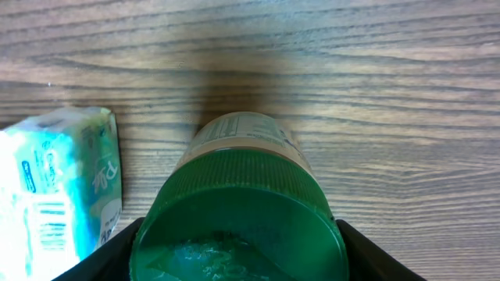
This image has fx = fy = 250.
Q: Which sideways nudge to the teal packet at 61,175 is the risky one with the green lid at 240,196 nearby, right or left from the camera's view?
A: right
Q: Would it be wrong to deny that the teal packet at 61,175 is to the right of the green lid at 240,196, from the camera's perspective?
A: no
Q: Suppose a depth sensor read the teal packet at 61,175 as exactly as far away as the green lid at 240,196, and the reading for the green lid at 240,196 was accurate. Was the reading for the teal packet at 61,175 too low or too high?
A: too low
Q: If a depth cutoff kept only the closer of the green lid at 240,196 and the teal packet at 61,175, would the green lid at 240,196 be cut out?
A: no
